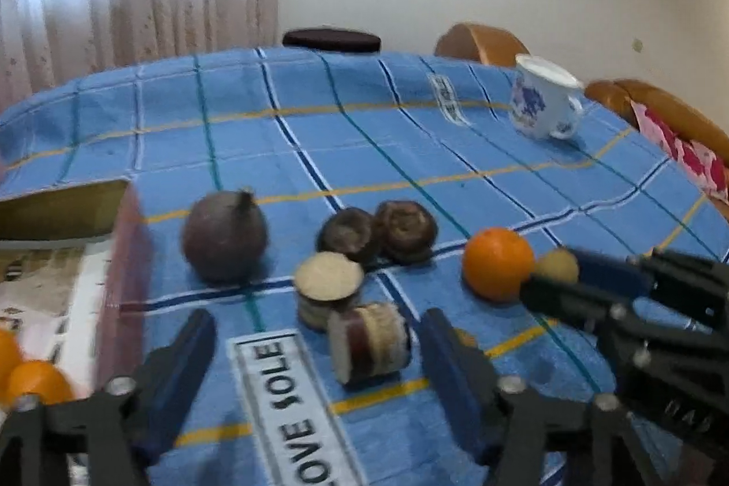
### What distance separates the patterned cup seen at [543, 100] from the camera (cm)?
37.2 cm

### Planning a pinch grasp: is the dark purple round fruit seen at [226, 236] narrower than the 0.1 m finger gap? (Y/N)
Y

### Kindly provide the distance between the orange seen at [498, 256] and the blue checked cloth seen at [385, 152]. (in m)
0.177 m

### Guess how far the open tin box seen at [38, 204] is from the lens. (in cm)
18.4 cm

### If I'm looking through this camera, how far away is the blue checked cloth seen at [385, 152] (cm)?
32.9 cm

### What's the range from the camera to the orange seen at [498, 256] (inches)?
7.1 in

